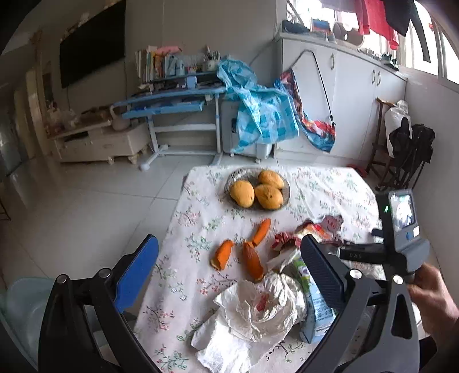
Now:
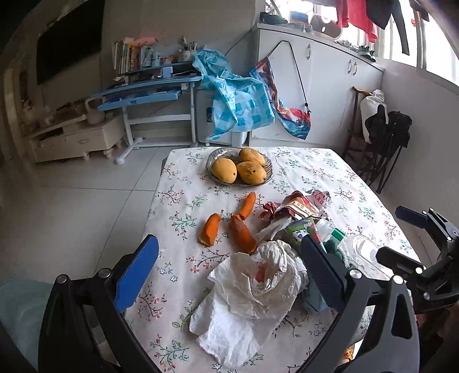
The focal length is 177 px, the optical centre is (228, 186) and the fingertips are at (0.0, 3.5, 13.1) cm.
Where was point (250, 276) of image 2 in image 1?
[252, 304]
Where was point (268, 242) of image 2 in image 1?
[273, 276]
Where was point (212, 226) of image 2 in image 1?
[224, 252]
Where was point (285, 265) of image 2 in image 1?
[285, 299]
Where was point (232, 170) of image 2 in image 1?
[250, 194]
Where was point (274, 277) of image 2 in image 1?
[273, 309]
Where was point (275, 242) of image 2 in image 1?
[279, 277]
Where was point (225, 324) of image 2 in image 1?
[223, 344]
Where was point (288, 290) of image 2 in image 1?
[284, 322]
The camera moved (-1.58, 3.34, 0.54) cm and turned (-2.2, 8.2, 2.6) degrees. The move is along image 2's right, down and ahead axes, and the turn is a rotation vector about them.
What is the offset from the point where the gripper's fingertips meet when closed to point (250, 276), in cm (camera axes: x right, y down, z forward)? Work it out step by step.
Same point in image 1: (252, 304)
Lens distortion: too large to triangulate
Depth by eye: about 17.8 cm
Right of the camera: about 2.5 cm
Down from the camera: about 10.0 cm
Offset = (right, down, depth) - fingertips = (2.5, 10.0, 17.8) - (0.0, 3.5, 13.1) = (2.5, 6.5, 4.7) cm
If I closed now, would that point be between the fingertips? no
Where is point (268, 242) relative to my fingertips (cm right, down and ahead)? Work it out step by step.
Same point in image 1: (273, 276)
Lens distortion: too large to triangulate
Depth by eye: about 18.7 cm
Right of the camera: about 4.5 cm
Down from the camera: about 6.3 cm
Offset = (right, down, depth) - fingertips = (4.5, 6.3, 18.7) - (0.0, 3.5, 13.1) = (4.5, 2.8, 5.6) cm
If I closed now, would that point be between the fingertips? no
